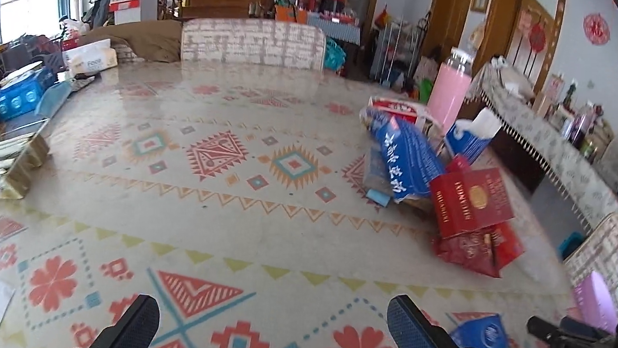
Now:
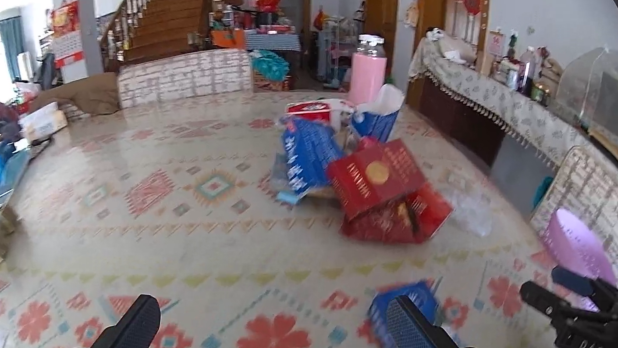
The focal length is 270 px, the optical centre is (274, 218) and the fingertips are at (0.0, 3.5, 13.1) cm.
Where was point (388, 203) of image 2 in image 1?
[479, 230]
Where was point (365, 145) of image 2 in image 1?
[459, 163]
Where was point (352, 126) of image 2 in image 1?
[447, 140]
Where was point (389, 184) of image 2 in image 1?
[486, 211]
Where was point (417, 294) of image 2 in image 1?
[494, 329]
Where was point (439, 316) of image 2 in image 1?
out of view
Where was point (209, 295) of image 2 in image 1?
[291, 293]
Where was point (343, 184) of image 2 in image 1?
[447, 201]
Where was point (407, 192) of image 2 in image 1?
[497, 224]
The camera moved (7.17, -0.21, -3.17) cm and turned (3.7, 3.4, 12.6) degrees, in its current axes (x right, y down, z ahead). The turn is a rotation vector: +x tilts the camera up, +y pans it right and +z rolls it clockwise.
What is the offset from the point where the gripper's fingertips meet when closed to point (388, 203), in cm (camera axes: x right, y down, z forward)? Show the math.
In image 1: (479, 230)
Lens distortion: too large to triangulate
Estimated depth ≈ 24.6 cm
Right of the camera ≈ 11.1 cm
Down from the camera ≈ -1.5 cm
From the fingertips = (right, down, depth) - fingertips = (11.1, -1.5, 24.6) - (0.0, 3.5, 13.1) = (11.1, -5.0, 11.5) cm
Is that point where the fingertips would close? no
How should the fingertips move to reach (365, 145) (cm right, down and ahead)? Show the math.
In image 1: (459, 163)
Lens distortion: too large to triangulate
Estimated depth ≈ 30.5 cm
Right of the camera ≈ 11.0 cm
Down from the camera ≈ -8.9 cm
From the fingertips = (right, down, depth) - fingertips = (11.0, -8.9, 30.5) - (0.0, 3.5, 13.1) = (11.0, -12.4, 17.4) cm
Is that point where the fingertips would close? no
